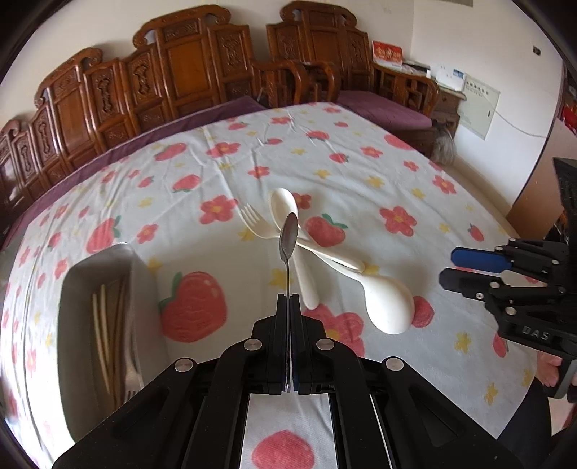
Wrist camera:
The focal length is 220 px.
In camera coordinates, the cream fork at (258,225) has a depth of 0.267 m.
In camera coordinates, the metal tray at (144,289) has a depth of 0.181 m.
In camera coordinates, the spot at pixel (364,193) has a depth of 0.302 m.
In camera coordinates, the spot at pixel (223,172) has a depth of 0.343 m.
